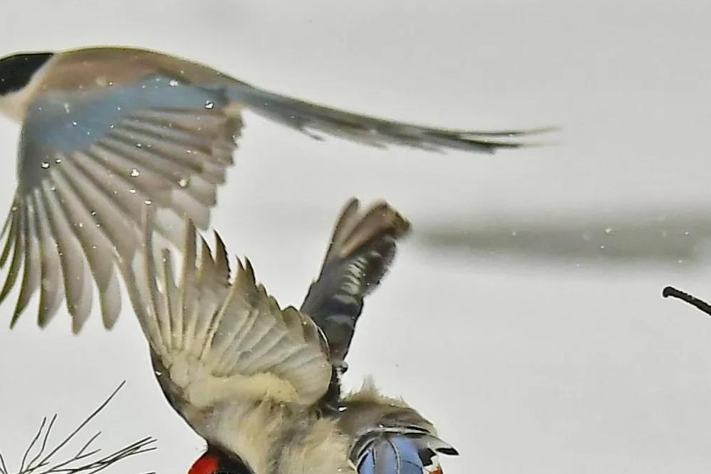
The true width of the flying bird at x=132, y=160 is 15 cm.
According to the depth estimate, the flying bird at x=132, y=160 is 131 cm from the camera.
